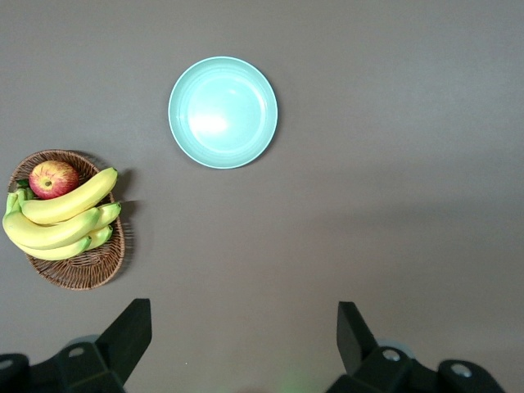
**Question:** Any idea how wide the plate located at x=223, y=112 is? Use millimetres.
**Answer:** 199 mm

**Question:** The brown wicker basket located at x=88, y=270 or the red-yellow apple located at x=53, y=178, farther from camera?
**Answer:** The brown wicker basket

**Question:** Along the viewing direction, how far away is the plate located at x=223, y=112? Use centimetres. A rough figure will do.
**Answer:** 59 cm

